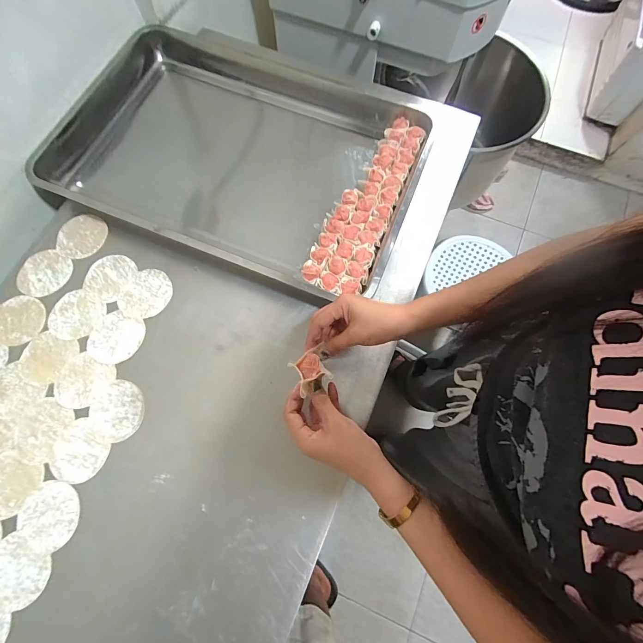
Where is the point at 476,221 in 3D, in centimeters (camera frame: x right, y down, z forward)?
(68.0, -43.7, 142.9)

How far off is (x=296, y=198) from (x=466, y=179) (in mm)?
598

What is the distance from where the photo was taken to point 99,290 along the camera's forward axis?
50.6 cm

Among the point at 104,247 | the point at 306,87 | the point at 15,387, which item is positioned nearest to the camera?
the point at 15,387

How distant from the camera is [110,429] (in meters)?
0.44

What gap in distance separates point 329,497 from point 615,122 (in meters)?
1.91

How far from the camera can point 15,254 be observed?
547 millimetres

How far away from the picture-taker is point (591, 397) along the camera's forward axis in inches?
6.74

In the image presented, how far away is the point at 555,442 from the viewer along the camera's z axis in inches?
7.12

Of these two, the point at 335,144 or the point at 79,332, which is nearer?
the point at 79,332

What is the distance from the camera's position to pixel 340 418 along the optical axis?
36.2 centimetres

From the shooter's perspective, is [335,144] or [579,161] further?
[579,161]

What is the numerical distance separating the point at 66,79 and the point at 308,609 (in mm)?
1130

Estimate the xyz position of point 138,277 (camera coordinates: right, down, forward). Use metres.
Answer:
(-0.287, -0.069, 0.512)

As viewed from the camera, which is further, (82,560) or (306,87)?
(306,87)

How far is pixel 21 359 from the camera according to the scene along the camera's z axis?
0.47 meters

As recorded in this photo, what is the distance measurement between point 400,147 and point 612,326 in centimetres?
48.6

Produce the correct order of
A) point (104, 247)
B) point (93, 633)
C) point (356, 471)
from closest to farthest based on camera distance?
1. point (356, 471)
2. point (93, 633)
3. point (104, 247)

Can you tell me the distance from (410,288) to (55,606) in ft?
2.00

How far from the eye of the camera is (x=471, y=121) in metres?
0.62

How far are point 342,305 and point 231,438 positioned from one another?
0.24 meters

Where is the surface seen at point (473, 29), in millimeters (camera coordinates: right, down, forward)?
(308, -591, 660)

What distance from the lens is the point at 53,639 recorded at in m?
0.38
